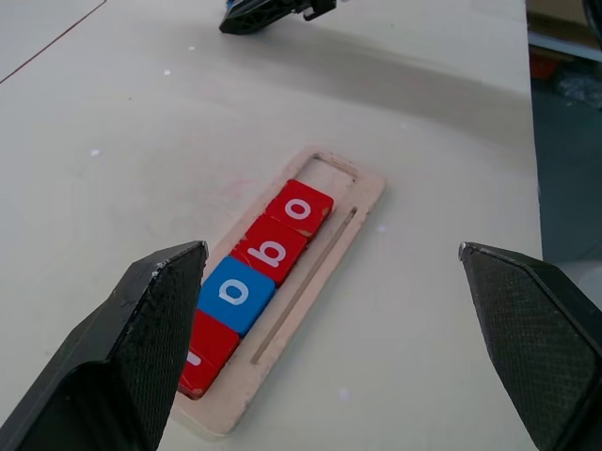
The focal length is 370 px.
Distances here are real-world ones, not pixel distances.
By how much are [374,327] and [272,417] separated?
6.5 cm

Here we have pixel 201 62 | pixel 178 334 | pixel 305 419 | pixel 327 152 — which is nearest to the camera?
pixel 178 334

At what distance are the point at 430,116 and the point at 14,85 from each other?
302 mm

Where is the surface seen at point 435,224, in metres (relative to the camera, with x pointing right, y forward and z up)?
(0.082, 0.224, 0.002)

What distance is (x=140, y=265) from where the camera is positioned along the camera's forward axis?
0.078m

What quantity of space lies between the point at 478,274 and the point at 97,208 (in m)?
0.201

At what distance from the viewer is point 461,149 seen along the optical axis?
26.2 cm

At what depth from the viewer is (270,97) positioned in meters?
0.276

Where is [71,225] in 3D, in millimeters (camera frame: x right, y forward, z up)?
(-127, 205, 1)

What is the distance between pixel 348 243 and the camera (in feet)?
0.692

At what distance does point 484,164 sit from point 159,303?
0.248 metres

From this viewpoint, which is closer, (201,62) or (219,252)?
(219,252)

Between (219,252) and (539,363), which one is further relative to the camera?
(219,252)

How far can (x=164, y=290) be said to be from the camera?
2.97 inches

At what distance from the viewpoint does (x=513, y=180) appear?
9.84 inches

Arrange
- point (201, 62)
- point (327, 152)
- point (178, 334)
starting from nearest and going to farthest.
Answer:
point (178, 334)
point (327, 152)
point (201, 62)

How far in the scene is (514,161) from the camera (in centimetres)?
26.1

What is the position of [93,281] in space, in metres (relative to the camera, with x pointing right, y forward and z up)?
(-0.105, 0.188, -0.028)

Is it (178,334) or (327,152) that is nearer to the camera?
(178,334)

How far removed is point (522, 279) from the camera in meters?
0.076

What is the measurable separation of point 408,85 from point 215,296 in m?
0.229

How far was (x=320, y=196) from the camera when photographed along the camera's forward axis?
0.218 meters

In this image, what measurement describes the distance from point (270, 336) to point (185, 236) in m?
0.076
